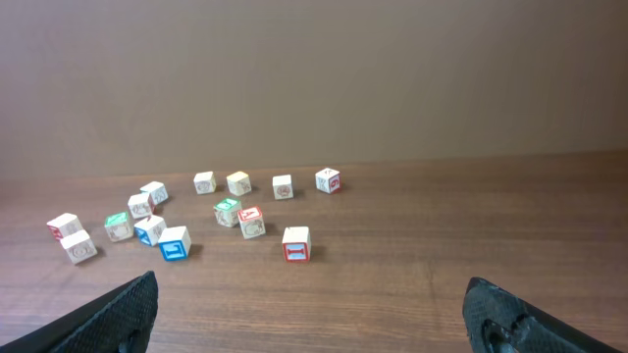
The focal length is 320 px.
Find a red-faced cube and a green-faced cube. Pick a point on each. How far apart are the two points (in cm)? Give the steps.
Red-faced cube: at (249, 216), depth ≈ 43.4 cm
Green-faced cube: at (119, 226), depth ≈ 45.8 cm
Gap across the image ≈ 19.5 cm
Depth gap = 45.8 - 43.4 = 2.4 cm
Distance = √(gap across the image² + depth gap²) = √(19.5² + 2.4²) = 19.6 cm
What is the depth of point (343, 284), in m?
0.342
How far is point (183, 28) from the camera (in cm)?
55.0
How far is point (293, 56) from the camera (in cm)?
55.1
